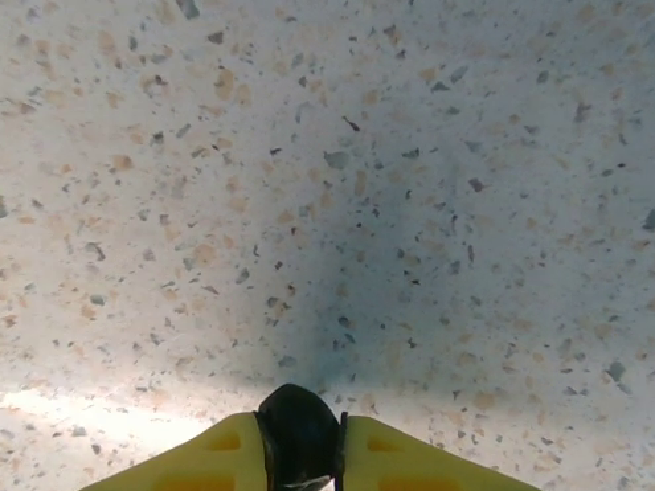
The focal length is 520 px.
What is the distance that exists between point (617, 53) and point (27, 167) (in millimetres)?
116

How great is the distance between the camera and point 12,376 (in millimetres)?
111

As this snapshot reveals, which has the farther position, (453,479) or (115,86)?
(115,86)

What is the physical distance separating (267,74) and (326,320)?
0.165ft

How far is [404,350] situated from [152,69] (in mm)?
76

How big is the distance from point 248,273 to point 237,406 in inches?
1.19

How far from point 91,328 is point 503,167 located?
0.299 ft

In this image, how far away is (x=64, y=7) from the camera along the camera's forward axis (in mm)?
97

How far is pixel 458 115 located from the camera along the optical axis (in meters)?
0.100

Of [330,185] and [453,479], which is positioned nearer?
[453,479]

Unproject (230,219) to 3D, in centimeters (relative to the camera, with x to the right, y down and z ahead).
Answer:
(-2.0, -0.5, 10.4)

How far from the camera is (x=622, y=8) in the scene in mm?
97

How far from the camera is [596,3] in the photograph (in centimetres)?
9.6

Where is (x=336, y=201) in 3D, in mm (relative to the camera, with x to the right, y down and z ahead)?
(2, -9, 103)

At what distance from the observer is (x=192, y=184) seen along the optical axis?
0.338 ft

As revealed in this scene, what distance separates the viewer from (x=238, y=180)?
0.103 meters

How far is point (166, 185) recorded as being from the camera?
0.338 ft

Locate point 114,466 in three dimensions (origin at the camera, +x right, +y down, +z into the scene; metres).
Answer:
(-0.049, 0.051, 0.115)

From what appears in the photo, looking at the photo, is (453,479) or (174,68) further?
(174,68)

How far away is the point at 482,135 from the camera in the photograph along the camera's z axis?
3.97 inches
